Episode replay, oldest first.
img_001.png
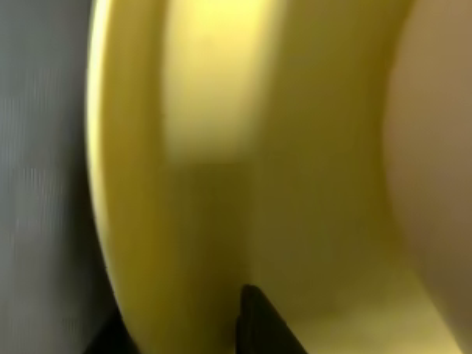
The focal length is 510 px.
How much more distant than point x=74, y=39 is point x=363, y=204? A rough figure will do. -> Approximately 20 mm.
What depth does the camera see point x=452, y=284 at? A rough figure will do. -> Approximately 105 mm.
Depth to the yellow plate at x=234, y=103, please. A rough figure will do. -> Approximately 83 mm.
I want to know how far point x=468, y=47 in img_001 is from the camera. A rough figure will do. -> Approximately 90 mm.
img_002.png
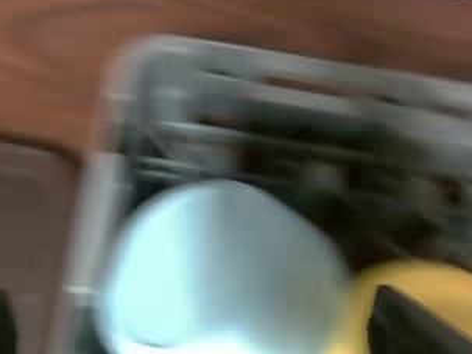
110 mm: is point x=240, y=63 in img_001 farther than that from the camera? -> Nope.
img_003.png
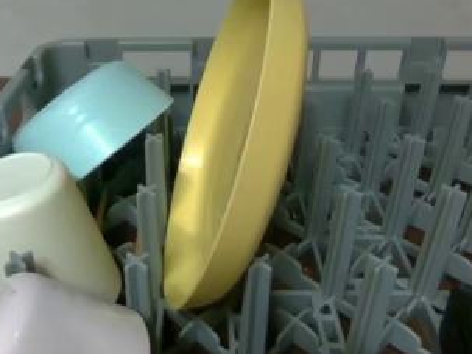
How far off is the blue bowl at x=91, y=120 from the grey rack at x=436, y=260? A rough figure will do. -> Approximately 218 mm.
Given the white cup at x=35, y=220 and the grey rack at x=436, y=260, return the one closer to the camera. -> The white cup.
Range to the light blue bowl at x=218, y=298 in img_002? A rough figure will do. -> Approximately 213 mm.
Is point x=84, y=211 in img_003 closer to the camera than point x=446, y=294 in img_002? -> Nope.
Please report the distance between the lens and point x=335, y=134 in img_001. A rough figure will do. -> Approximately 90 mm.
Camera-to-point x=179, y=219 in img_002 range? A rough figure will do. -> Approximately 244 mm.
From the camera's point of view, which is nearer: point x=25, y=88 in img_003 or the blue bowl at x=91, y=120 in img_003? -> The blue bowl at x=91, y=120 in img_003.
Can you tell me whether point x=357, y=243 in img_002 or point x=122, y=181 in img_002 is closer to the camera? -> Point x=122, y=181 in img_002.
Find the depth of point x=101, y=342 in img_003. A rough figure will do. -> Approximately 168 mm.
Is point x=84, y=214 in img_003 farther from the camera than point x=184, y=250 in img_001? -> Yep.
